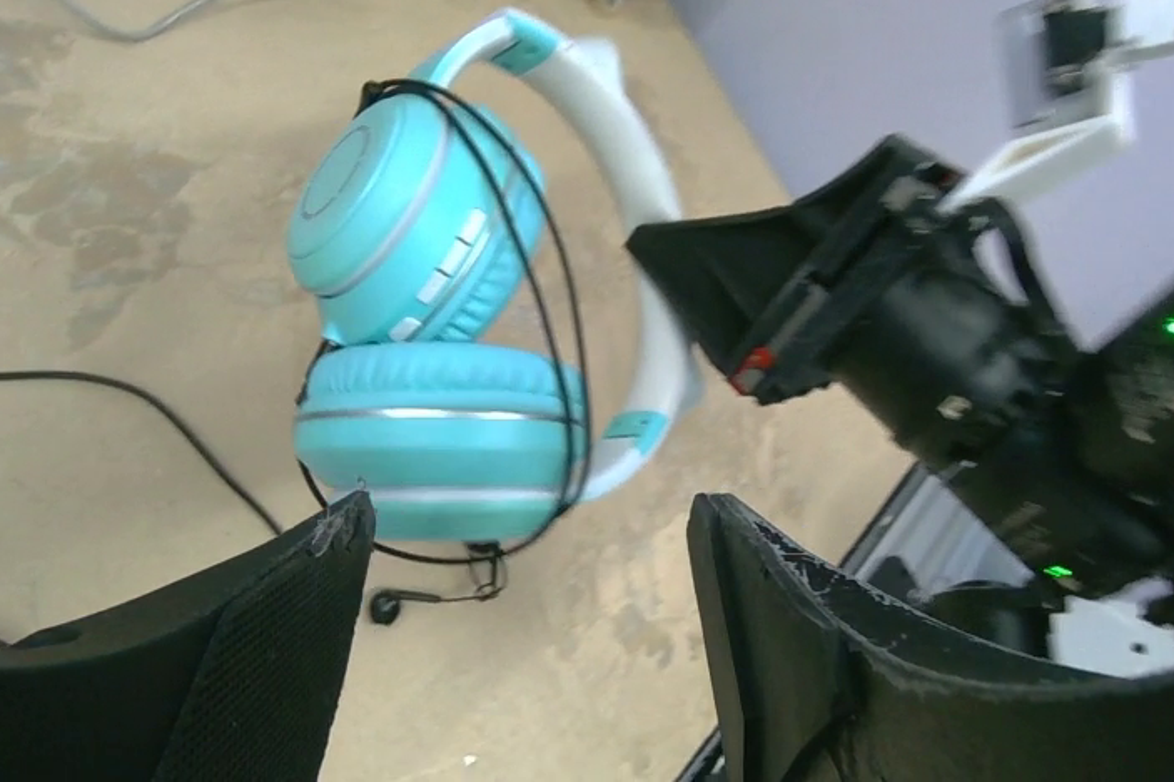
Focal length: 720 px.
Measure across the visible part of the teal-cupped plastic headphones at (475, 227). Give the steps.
Actual span: about 15.7 cm
Endpoints: (454, 42), (512, 538)
Apparent span = sqrt((512 - 454)^2 + (538 - 42)^2) = 499 px
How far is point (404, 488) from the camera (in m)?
0.189
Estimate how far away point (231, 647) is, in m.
0.084
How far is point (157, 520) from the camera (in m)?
0.318
